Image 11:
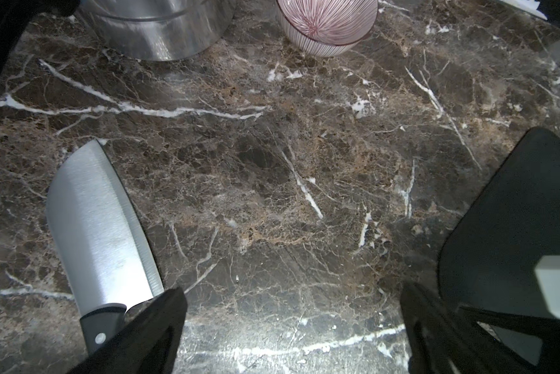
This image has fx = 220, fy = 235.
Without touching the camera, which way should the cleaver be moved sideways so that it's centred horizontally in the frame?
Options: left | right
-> right
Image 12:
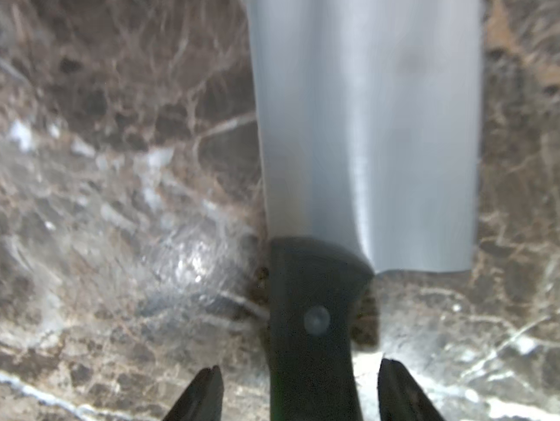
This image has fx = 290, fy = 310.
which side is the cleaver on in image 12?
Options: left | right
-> right
